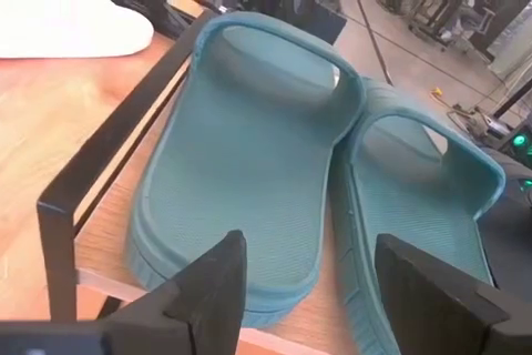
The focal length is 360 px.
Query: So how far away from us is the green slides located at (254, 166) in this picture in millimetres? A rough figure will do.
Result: 184 millimeters, roughly.
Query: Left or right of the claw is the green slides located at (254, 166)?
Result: Should be left.
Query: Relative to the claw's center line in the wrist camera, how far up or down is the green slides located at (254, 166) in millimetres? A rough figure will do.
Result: Jog 5 millimeters up.
